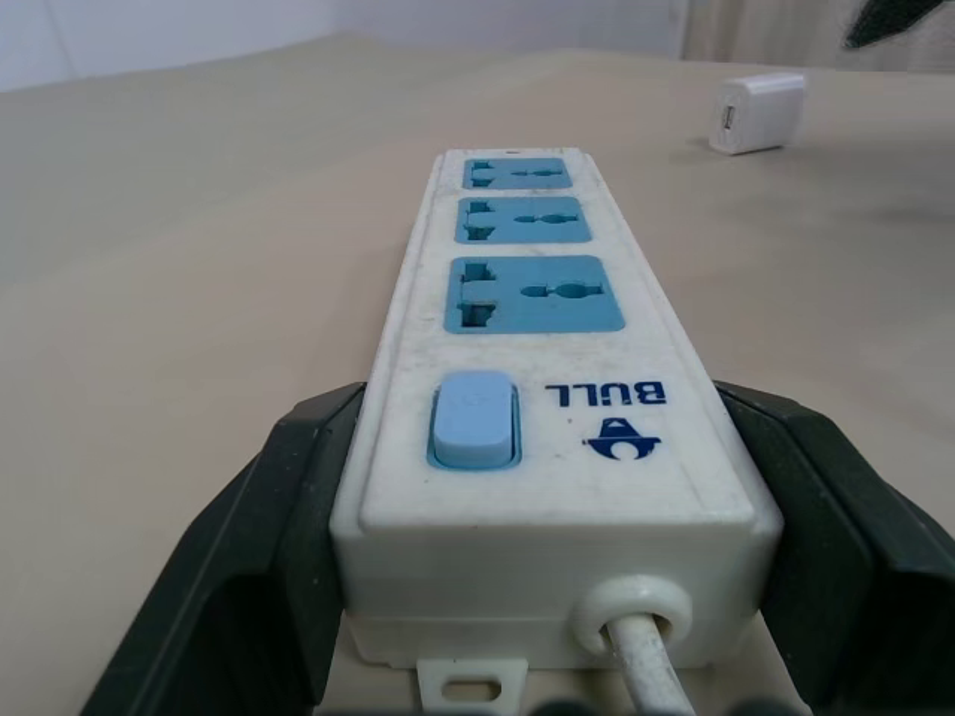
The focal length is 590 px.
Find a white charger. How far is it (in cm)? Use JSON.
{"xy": [758, 111], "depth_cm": 30.2}
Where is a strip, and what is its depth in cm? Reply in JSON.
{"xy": [528, 284], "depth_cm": 12.2}
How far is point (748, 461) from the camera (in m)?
0.078
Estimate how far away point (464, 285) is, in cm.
12.2
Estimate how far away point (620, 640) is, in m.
0.074
